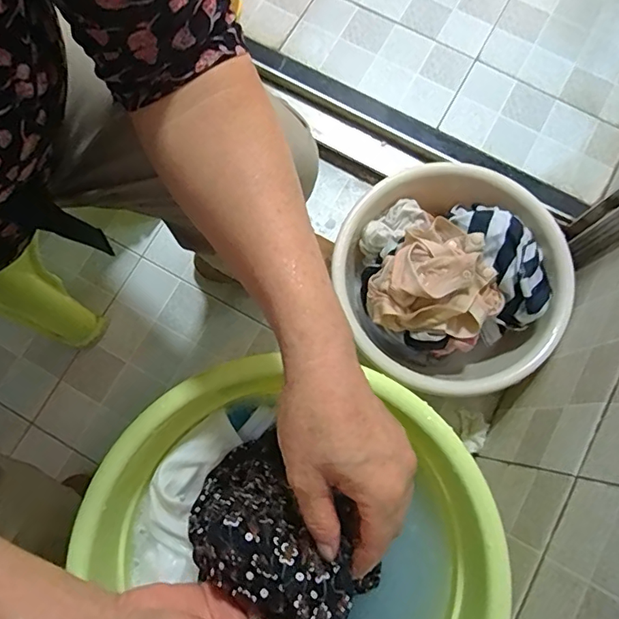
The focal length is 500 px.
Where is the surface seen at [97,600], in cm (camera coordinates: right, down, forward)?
(-12.5, 17.2, 29.6)

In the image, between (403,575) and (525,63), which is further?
(525,63)

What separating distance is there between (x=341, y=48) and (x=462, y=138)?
258 mm

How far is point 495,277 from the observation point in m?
0.651

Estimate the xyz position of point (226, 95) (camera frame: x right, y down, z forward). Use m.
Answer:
(-0.049, -0.127, 0.296)

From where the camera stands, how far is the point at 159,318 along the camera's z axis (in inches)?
31.00

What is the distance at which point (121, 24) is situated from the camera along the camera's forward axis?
26.3 cm

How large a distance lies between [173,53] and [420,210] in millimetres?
498

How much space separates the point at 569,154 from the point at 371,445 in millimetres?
735

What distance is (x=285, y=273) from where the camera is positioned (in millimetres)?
286

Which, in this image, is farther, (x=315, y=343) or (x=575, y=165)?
(x=575, y=165)

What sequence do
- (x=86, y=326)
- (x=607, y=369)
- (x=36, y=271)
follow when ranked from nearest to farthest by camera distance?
(x=607, y=369)
(x=36, y=271)
(x=86, y=326)

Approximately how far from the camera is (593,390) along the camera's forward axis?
0.506m

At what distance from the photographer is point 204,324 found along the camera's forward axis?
2.592 feet

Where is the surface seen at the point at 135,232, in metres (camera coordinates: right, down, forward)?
(-0.282, -0.124, 0.811)

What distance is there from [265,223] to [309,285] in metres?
0.045

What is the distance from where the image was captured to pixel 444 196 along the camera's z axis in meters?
0.721

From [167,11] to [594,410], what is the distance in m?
0.489

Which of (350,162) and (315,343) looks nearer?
(315,343)

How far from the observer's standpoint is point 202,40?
0.953 ft

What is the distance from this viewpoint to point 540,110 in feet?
2.730

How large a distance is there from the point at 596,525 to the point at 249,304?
542mm

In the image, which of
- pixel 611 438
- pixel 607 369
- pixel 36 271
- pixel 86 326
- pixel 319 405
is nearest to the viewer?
pixel 319 405
